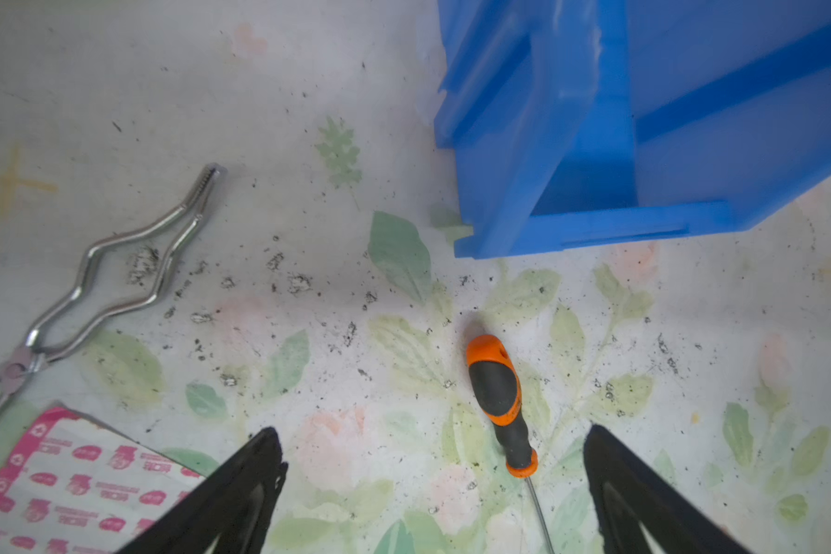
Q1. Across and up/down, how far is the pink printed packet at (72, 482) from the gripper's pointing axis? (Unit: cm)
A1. 16.8 cm left, 6.1 cm down

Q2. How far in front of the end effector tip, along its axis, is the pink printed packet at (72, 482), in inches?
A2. Approximately 1.1 in

